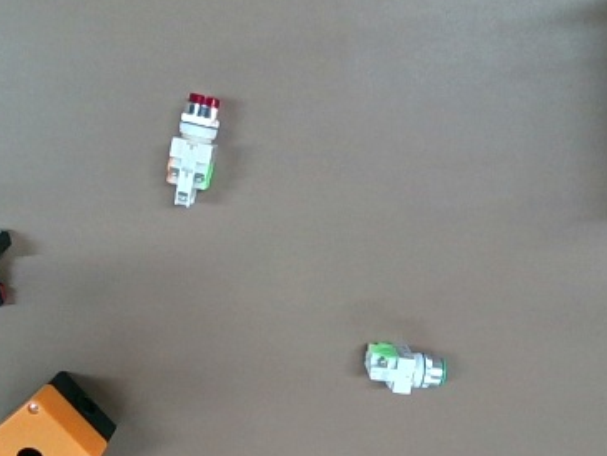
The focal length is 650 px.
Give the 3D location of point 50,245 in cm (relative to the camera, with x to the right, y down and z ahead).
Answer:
(-20.5, 1.5, 52.1)

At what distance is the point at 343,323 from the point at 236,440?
0.460 feet

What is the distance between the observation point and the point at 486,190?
0.519 m

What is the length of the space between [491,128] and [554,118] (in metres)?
0.050

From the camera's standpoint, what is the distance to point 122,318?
1.743 ft

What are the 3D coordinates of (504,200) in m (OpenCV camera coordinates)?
(0.162, -0.021, 0.521)

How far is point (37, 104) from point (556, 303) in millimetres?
447

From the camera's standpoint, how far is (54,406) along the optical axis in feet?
1.602

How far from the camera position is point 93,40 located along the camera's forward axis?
1.630 feet

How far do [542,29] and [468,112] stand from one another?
82 millimetres

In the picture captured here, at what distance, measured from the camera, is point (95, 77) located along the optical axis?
501 millimetres

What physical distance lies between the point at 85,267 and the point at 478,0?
0.370 meters

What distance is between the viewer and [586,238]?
20.74 inches

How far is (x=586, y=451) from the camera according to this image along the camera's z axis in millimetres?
557

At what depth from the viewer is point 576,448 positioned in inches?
21.92

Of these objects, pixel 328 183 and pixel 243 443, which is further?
pixel 243 443

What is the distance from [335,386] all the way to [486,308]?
14.3 centimetres

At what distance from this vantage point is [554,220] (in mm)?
524

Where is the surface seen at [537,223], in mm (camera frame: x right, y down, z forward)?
(190, -3, 524)
